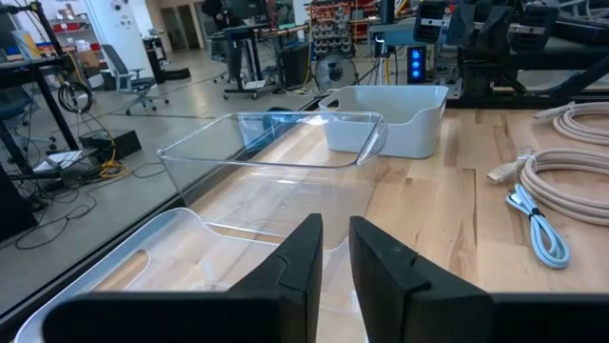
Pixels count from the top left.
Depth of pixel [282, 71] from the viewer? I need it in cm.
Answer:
355 centimeters
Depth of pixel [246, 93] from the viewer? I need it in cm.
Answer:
338 centimeters
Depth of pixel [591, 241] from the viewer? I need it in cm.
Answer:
26 centimeters
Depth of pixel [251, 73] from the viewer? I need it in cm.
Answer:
371 centimeters
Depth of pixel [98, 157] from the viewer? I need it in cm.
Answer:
260 centimeters
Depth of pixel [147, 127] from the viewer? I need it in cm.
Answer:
304 centimeters
